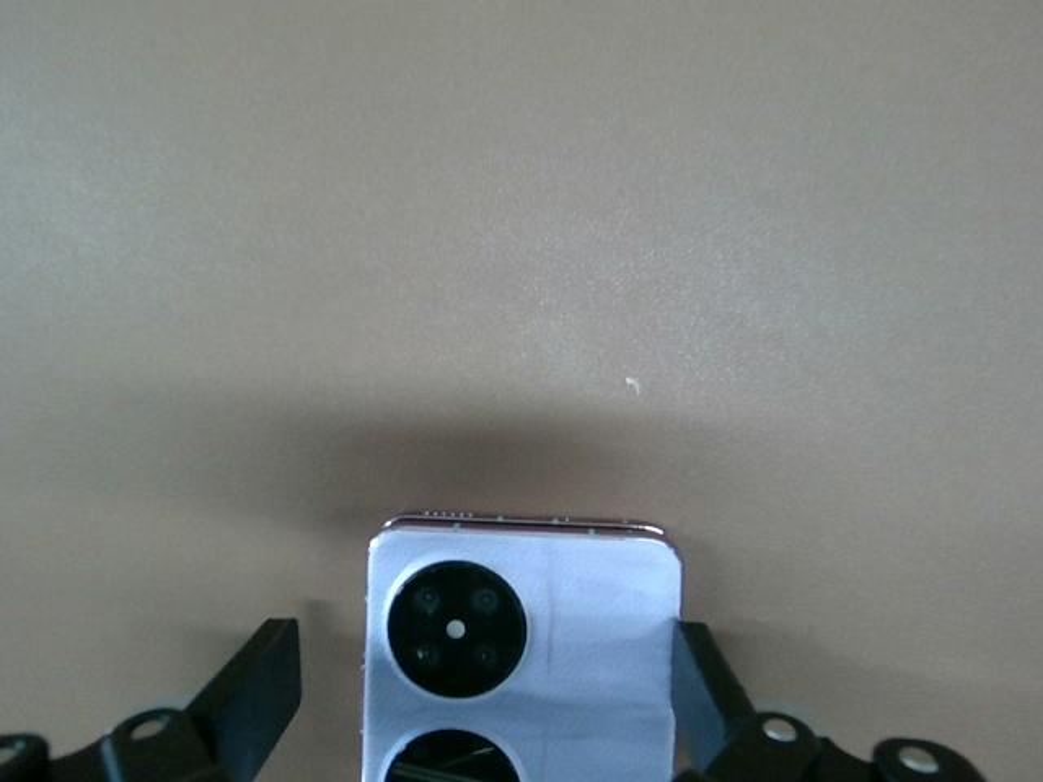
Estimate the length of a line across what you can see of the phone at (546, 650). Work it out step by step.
True span ≈ 7.0 cm
Edges: (366, 646), (671, 654)
Span in the image = sqrt((671 - 366)^2 + (654 - 646)^2) = 305 px
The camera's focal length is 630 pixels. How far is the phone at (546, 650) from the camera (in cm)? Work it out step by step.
Distance = focal length * true span / span in the image = 630 * 7.0 / 305 = 14.5 cm
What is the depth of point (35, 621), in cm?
16.6
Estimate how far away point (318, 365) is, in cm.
16.0
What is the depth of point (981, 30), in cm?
15.1
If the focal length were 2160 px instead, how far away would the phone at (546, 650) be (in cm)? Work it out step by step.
Distance = focal length * true span / span in the image = 2160 * 7.0 / 305 = 49.6 cm
